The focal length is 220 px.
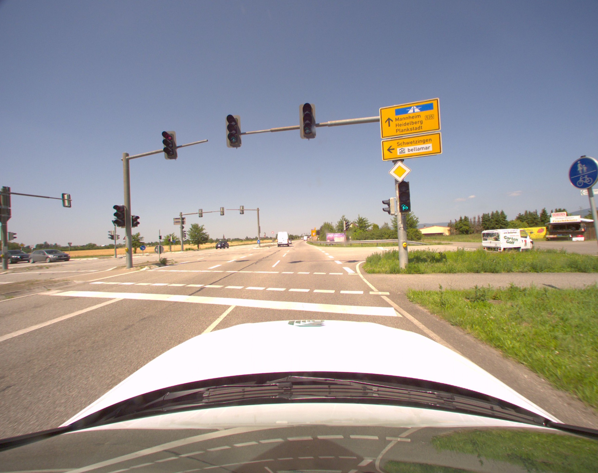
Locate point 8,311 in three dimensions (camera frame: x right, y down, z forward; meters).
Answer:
(-6.67, 1.70, 5.06)

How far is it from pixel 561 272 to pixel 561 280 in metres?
1.69

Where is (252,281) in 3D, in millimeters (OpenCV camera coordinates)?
(-1707, 1556, 7546)

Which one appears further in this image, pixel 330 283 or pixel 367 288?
pixel 330 283

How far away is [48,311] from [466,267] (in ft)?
39.9

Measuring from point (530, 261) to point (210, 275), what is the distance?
1340 centimetres

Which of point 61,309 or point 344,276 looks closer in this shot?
point 61,309

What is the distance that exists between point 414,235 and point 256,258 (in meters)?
30.1

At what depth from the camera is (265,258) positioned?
53.1 ft

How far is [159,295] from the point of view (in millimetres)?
6112

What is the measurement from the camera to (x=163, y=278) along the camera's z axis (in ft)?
29.4

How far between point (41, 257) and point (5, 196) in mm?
10667

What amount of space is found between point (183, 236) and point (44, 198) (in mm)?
17641

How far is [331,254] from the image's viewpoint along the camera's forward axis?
1750 cm

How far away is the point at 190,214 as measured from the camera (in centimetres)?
3724

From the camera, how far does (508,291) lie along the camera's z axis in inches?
191

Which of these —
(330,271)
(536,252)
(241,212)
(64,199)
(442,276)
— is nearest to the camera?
(442,276)

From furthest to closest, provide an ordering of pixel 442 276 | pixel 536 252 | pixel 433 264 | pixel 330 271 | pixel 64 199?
pixel 64 199
pixel 536 252
pixel 433 264
pixel 330 271
pixel 442 276

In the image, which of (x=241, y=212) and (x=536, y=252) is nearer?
(x=536, y=252)

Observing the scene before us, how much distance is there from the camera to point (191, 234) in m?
65.5

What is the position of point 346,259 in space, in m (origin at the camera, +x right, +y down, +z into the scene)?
(2.64, 1.48, 13.64)

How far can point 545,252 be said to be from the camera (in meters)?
12.5

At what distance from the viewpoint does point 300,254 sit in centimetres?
1868
